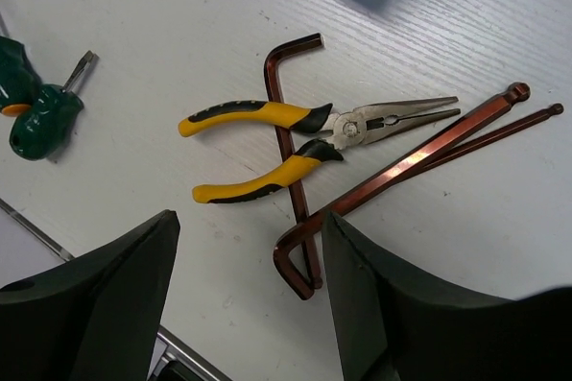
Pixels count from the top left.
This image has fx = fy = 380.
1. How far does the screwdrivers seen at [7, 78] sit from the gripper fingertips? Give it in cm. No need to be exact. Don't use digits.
twenty-four centimetres
